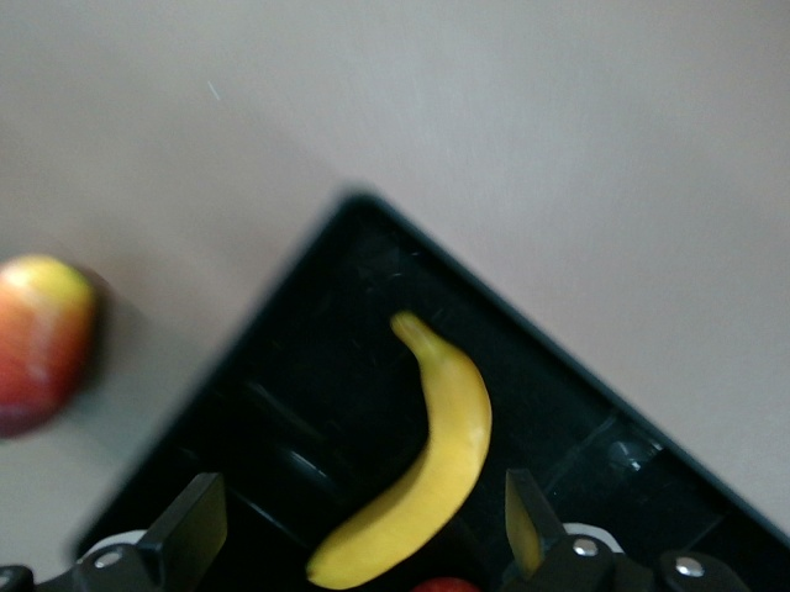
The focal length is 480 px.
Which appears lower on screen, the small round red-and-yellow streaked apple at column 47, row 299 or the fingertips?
the fingertips
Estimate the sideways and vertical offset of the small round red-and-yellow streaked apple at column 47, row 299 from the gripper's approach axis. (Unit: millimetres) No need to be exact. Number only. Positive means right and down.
-199, -53
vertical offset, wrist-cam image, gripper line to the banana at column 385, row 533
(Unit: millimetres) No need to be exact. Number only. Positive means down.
96
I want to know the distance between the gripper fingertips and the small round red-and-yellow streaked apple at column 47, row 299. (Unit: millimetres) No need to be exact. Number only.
239
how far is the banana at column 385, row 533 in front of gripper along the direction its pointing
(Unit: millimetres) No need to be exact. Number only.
128
